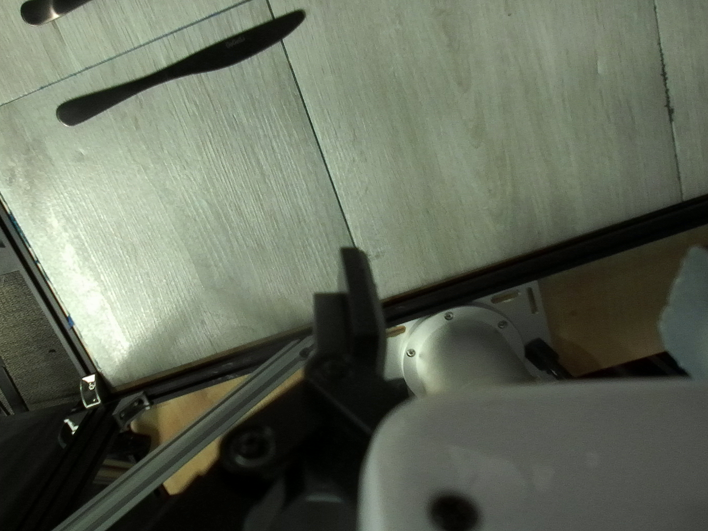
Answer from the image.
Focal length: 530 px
The estimated depth of the spot at pixel (363, 491) from the camera is 7.7 centimetres.
The estimated depth of the spot at pixel (304, 197) from the camera is 50.6 centimetres.
The estimated depth of the spot at pixel (690, 84) from the camera is 49.8 centimetres.
